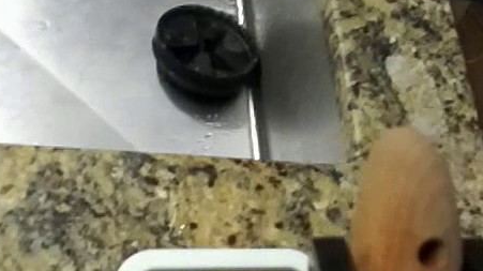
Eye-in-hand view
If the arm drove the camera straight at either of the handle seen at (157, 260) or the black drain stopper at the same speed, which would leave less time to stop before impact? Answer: the handle
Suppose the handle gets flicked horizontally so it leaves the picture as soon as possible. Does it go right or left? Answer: left
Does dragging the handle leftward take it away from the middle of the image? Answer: yes
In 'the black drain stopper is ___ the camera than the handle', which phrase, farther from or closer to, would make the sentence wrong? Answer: closer to
